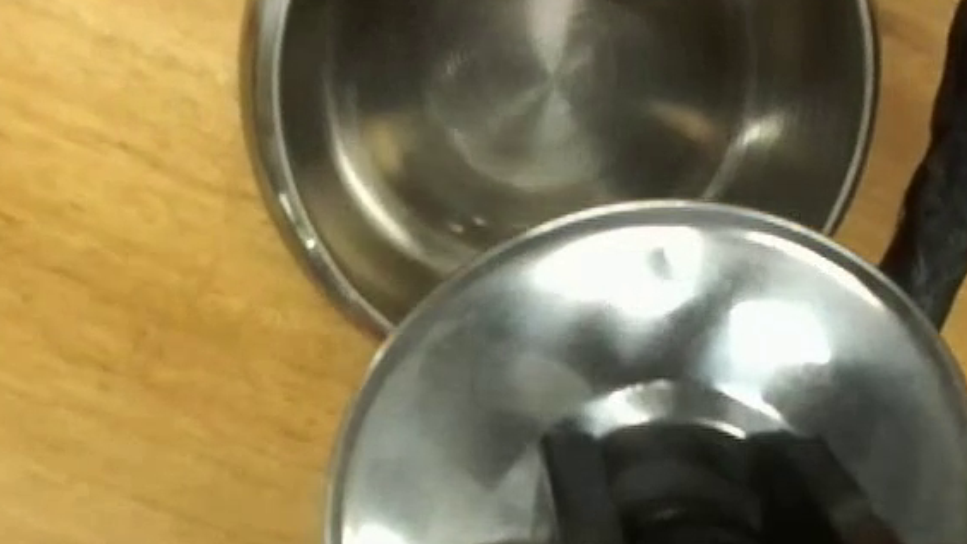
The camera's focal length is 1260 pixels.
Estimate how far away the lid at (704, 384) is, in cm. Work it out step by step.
True size ≈ 8.8 cm
Edges: (344, 421), (953, 360)
Apparent size = sqrt((953 - 344)^2 + (421 - 360)^2) = 612 px
Distance = focal length * true size / apparent size = 1260 * 8.8 / 612 = 18.1 cm
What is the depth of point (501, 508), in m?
0.185
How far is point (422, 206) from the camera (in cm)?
25.9
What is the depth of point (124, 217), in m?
0.279
